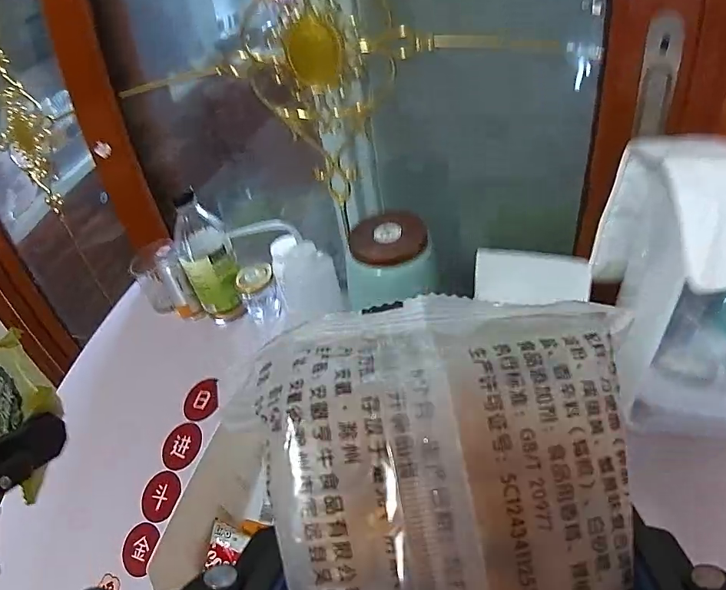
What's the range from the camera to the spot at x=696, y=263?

The depth is 0.242 m.

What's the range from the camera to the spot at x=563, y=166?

The depth is 0.465 m.

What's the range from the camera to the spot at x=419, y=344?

The depth is 0.102 m.

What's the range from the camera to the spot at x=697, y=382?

The depth is 0.320 m.

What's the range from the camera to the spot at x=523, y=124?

The depth is 0.449 m.

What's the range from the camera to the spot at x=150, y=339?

The depth is 0.656 m.

